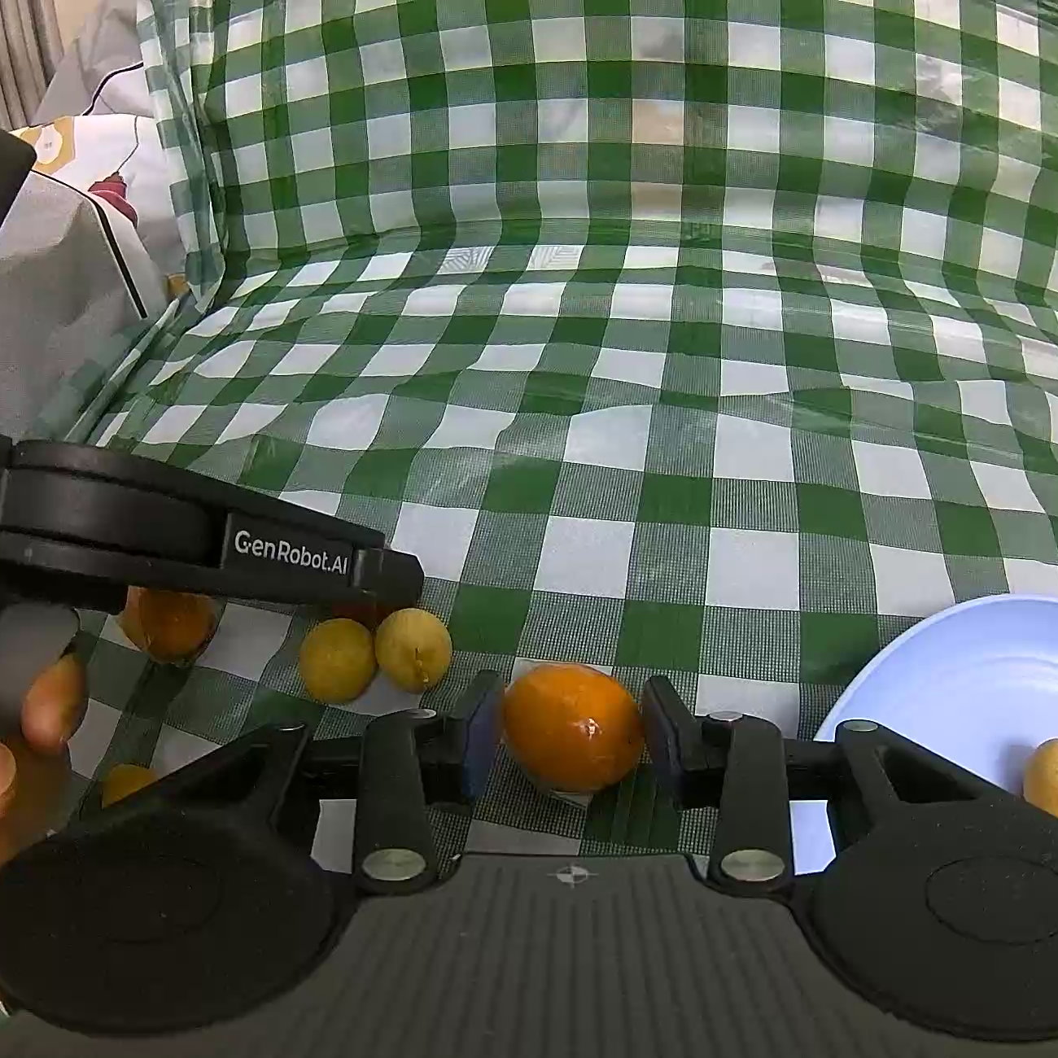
Prompt: Which way does the green-and-white checked cloth seen at (726,339) travel if it's shoved outward, away from the photo's middle, left or right? Answer in JSON.
Response: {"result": "right"}

Prompt: Does a rightward nudge carry the pale blue plate seen at (993,677) toward the centre or away from the centre of the image? Answer in JSON.
Response: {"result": "away from the centre"}

